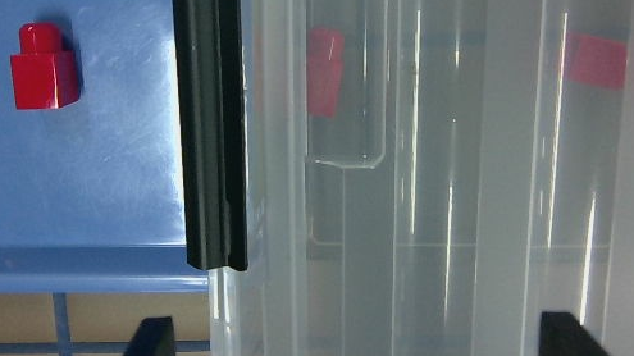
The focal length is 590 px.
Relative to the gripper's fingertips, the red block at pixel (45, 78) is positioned 0.188 metres to the left, 0.054 metres up and 0.241 metres forward.
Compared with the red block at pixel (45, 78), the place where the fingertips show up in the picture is lower.
